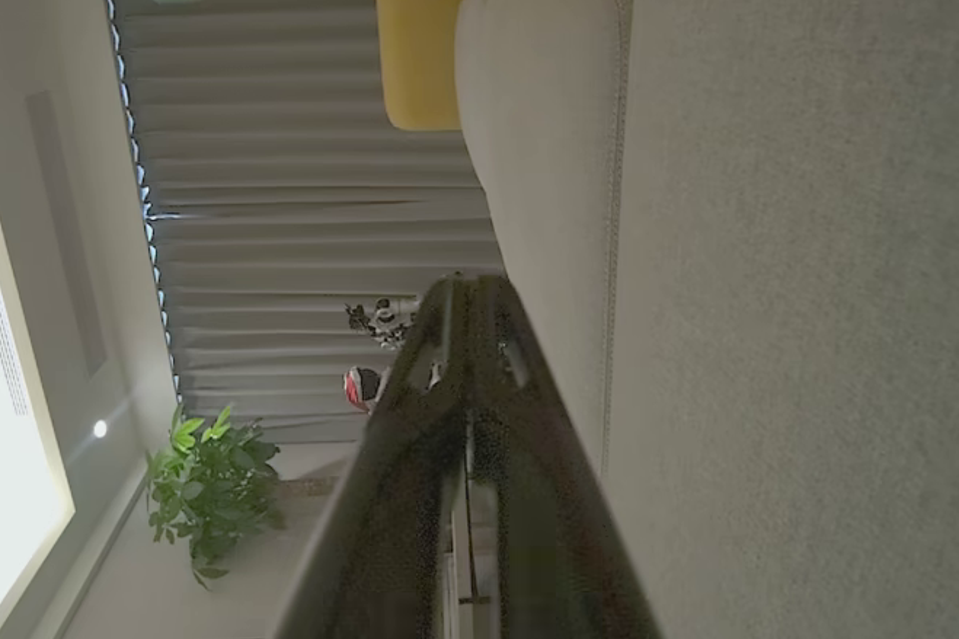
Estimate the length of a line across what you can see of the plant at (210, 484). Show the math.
Actual size ≈ 67.8 cm
Opposite edges: (155, 531), (264, 440)
Size in the image = √((264 - 155)² + (531 - 440)²) = 142 px
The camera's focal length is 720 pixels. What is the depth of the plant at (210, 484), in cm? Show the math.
Distance = focal length × actual size / size in the image = 720 × 67.8 / 142 = 343.8 cm
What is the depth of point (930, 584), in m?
0.166
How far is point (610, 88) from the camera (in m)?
0.612
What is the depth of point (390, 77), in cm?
297.3
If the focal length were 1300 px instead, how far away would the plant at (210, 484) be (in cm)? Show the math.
Distance = focal length × actual size / size in the image = 1300 × 67.8 / 142 = 620.7 cm
